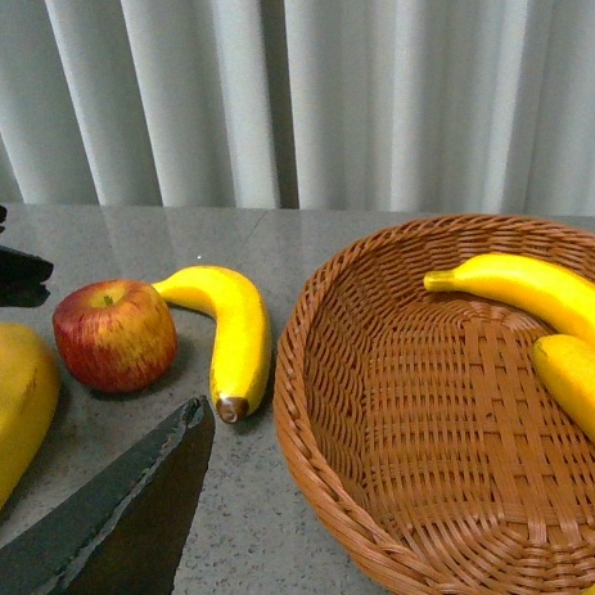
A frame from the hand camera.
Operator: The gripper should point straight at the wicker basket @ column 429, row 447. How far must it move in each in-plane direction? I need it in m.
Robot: That's 0.028 meters right and 0.147 meters down.
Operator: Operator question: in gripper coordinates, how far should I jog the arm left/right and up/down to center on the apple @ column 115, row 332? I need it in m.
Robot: Move the gripper 0.161 meters left and 0.107 meters down.
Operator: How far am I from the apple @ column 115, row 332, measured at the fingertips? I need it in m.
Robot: About 0.265 meters straight-line.
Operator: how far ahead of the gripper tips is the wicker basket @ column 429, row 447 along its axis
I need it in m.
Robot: 0.127 meters more.
